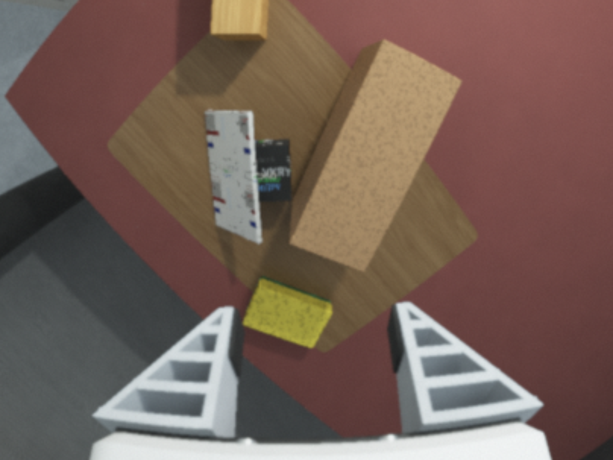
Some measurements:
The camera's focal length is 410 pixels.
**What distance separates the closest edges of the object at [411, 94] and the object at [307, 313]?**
roughly 9.7 centimetres

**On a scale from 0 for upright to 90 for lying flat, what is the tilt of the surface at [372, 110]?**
roughly 90 deg

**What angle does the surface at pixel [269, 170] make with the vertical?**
roughly 90 deg

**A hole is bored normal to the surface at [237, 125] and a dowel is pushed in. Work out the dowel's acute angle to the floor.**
roughly 43 deg

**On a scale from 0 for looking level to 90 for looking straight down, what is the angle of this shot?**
roughly 68 deg

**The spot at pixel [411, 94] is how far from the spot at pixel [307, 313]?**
roughly 27.4 centimetres

